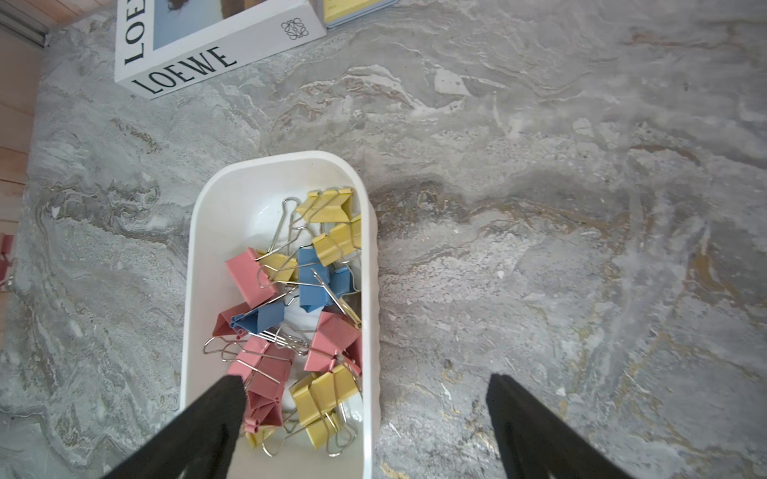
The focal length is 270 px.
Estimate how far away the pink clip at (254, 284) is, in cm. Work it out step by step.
Physical size ≈ 5.1 cm
Endpoints: (237, 255), (265, 301)
Apparent size = √((265 - 237)² + (301 - 255)²) = 54 px
Depth = focal length · physical size / apparent size = 270 · 5.1 / 54 = 25.5 cm
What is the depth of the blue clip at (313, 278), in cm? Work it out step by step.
Physical size ≈ 5.3 cm
Endpoints: (312, 247), (315, 309)
Apparent size = √((315 - 312)² + (309 - 247)²) = 62 px
Depth = focal length · physical size / apparent size = 270 · 5.3 / 62 = 23.1 cm
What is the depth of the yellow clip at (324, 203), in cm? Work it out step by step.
Physical size ≈ 2.9 cm
Endpoints: (324, 190), (324, 221)
Apparent size = 221 - 190 = 31 px
Depth = focal length · physical size / apparent size = 270 · 2.9 / 31 = 25.3 cm
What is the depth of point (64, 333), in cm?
37.5
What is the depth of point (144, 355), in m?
0.325
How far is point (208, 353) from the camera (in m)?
0.235
